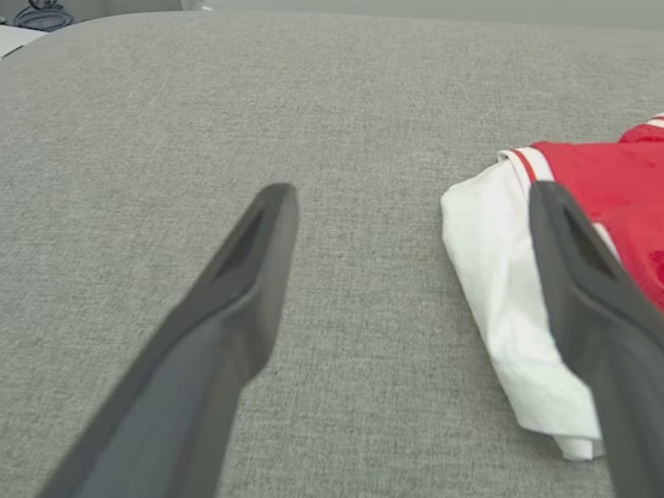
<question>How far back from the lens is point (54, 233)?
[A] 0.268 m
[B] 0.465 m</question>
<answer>[A]</answer>
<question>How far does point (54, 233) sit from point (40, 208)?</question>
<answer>0.023 m</answer>
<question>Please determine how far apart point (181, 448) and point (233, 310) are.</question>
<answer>0.017 m</answer>
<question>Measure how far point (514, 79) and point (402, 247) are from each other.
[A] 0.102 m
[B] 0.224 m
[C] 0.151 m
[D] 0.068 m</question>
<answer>[C]</answer>
